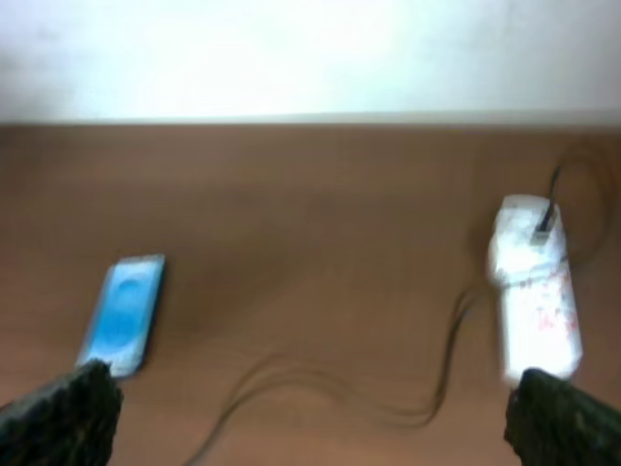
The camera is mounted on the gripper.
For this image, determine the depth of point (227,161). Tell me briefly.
About 68.1 cm from the camera.

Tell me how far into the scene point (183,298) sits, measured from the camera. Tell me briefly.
Maybe 53.9 cm.

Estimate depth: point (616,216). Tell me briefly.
It's 51.7 cm away.

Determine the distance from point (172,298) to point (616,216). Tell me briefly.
It comes to 57.2 cm.

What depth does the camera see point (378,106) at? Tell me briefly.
Looks like 66.1 cm.

